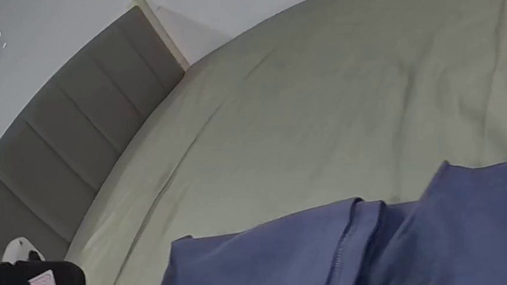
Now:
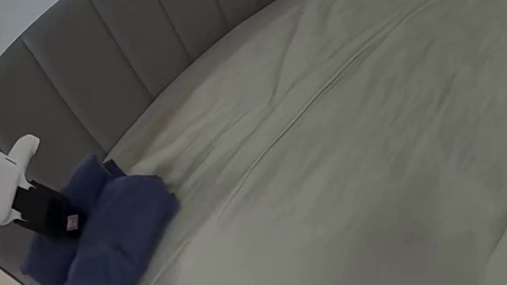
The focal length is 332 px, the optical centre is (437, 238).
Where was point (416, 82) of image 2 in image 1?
[239, 121]
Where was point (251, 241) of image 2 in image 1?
[146, 255]
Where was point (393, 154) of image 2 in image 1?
[215, 174]
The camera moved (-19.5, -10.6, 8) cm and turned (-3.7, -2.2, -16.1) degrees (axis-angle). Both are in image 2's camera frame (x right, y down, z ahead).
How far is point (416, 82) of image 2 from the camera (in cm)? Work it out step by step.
In image 1: (239, 121)
Lens distortion: too large to triangulate
Depth ~ 33.9 cm
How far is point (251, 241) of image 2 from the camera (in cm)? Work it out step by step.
In image 1: (146, 255)
Lens distortion: too large to triangulate
Depth ~ 25.4 cm
